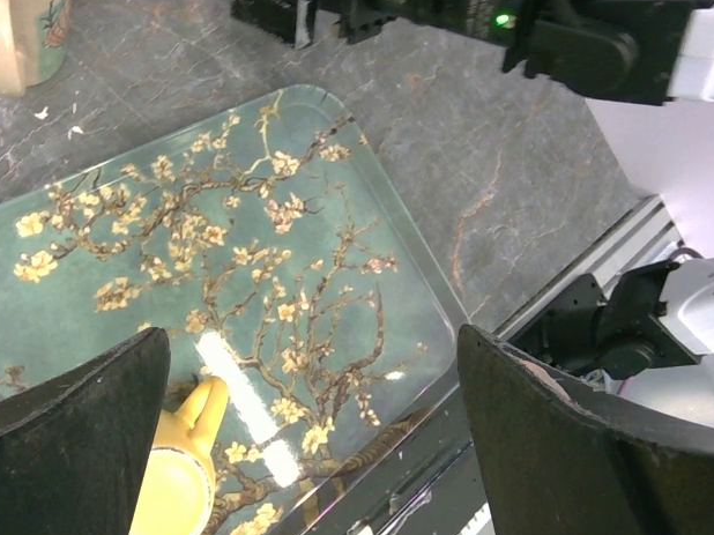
- The teal blossom-patterned tray located at (x=232, y=238) stays put while the cream mug located at (x=5, y=31) is moved to it. Is that move closer to the camera or farther from the camera?
- Farther.
- If the gripper wants to steer clear of the cream mug located at (x=5, y=31), which way should it move laterally?
- Right.
- Horizontally in the frame, is the hand to the right or left of the teal blossom-patterned tray located at (x=232, y=238)?
- Right.
- The cream mug located at (x=5, y=31) is the goal: which vertical direction on screen gets the teal blossom-patterned tray located at (x=232, y=238) there?
- Up.
